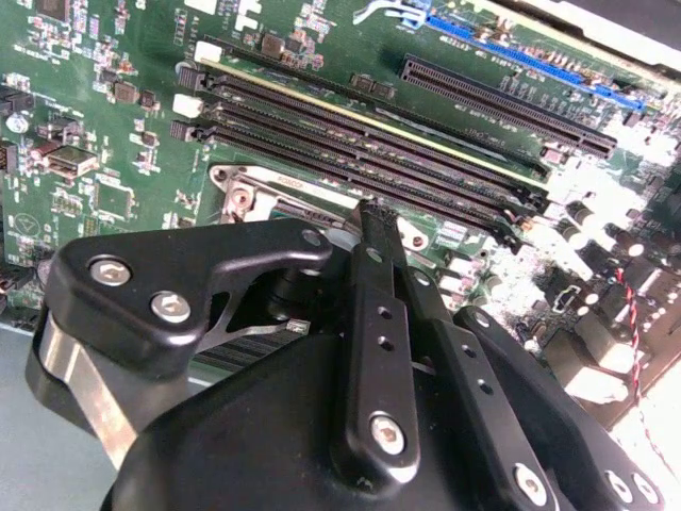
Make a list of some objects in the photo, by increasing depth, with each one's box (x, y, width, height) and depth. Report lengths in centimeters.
- green computer motherboard: [0, 0, 681, 345], 17.4 cm
- red and white wire: [616, 268, 61, 211], 17.5 cm

